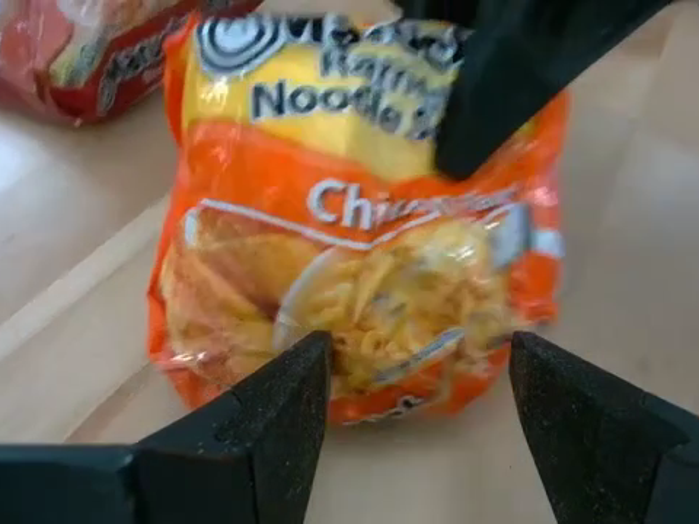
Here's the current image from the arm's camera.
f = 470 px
1. please estimate depth for pixel (565, 315)
In cm, please. Answer in JSON.
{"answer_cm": 14.8}
2. Are the camera and pixel (443, 60) separated by more than 20 cm? Answer in JSON.
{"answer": false}
3. Give me the depth of pixel (393, 275). In cm, please. Answer in JSON.
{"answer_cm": 11.0}
